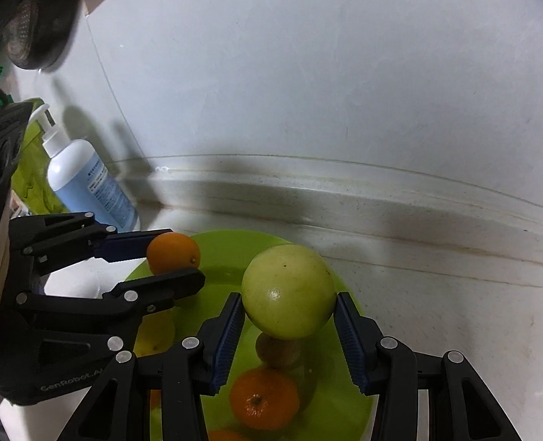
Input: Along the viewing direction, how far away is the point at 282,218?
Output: 0.218 m
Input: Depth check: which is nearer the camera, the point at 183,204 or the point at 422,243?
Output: the point at 422,243
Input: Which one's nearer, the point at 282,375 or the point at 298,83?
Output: the point at 282,375
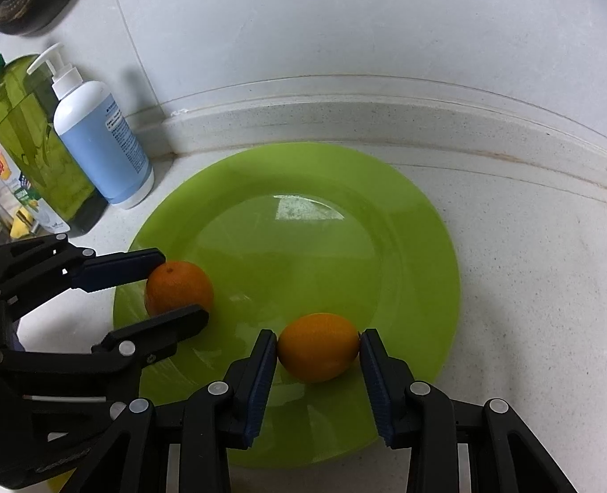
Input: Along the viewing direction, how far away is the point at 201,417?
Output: 0.060 m
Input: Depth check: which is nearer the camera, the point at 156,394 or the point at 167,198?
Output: the point at 156,394
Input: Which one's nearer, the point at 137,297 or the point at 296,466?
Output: the point at 296,466
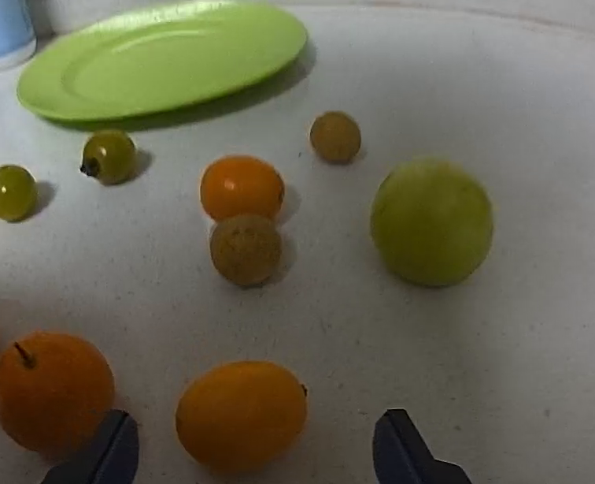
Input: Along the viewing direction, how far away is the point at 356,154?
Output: 0.244 m
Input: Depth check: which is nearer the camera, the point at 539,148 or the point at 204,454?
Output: the point at 204,454
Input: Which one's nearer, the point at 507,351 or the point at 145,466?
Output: the point at 145,466
